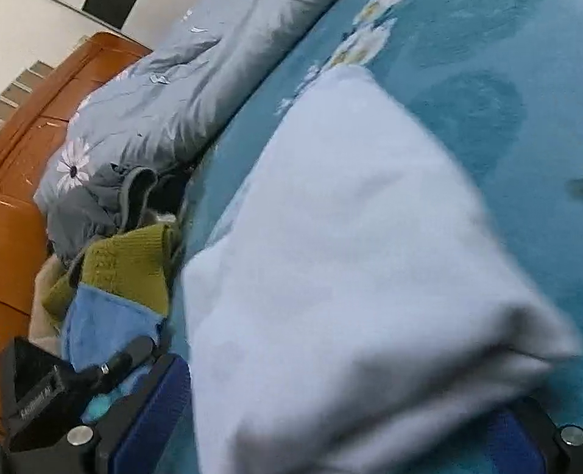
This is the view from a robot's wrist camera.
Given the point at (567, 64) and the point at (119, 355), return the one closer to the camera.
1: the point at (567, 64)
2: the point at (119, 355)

1

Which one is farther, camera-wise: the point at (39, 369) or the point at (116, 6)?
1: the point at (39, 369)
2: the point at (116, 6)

2

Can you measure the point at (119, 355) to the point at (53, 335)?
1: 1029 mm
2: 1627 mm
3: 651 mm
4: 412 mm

4

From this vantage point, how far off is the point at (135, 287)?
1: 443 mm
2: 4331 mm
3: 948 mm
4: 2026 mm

1

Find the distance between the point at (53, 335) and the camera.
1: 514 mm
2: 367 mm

1

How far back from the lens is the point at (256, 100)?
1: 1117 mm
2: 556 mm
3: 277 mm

2

